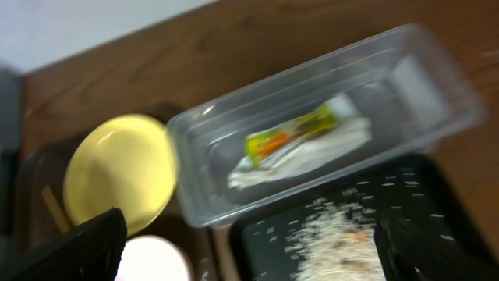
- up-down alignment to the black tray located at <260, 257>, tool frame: down: 20.9 cm
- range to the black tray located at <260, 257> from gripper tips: 26.8 cm
